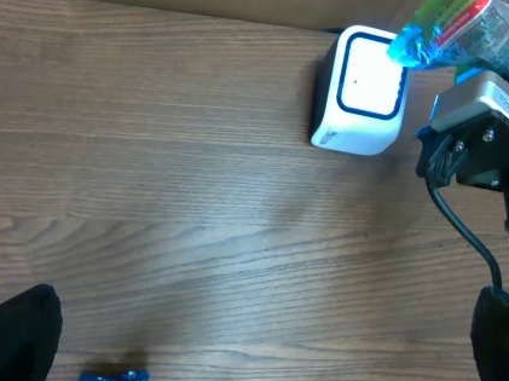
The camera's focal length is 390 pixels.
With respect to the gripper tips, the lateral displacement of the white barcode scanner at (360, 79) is 10.5 cm right.
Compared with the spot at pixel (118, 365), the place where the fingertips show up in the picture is higher.
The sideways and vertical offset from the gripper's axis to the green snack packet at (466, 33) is 14.9 cm right and 3.6 cm up.
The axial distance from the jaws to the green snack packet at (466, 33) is 22.8 cm.
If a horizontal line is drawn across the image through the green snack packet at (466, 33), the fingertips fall below it.
